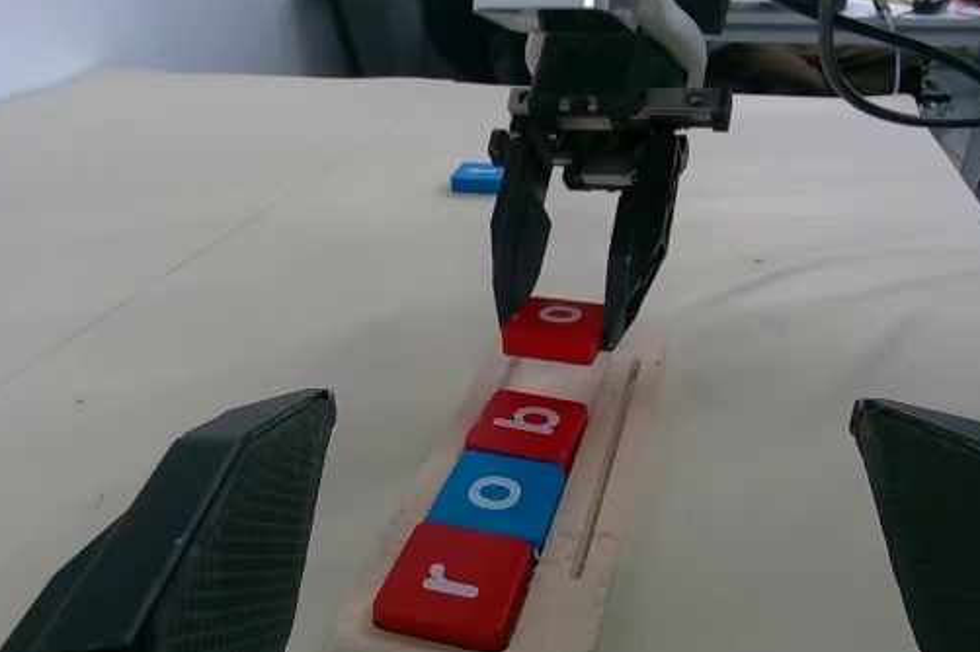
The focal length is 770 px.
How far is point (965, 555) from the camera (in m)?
0.076
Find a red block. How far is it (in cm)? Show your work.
Location: (455, 584)
Opposite edges: (391, 571), (522, 600)
Span in the image = √((522 − 391)² + (600 − 571)²) = 134 px
True span ≈ 3.0 cm
Distance from the camera = focal length × true span ÷ span in the image = 770 × 3.0 ÷ 134 = 17.2 cm
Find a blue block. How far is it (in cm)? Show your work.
Location: (494, 494)
Opposite edges: (447, 481), (555, 509)
Span in the image = √((555 − 447)² + (509 − 481)²) = 112 px
True span ≈ 2.9 cm
Distance from the camera = focal length × true span ÷ span in the image = 770 × 2.9 ÷ 112 = 19.9 cm
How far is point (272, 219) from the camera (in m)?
0.413
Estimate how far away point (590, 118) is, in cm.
23.1
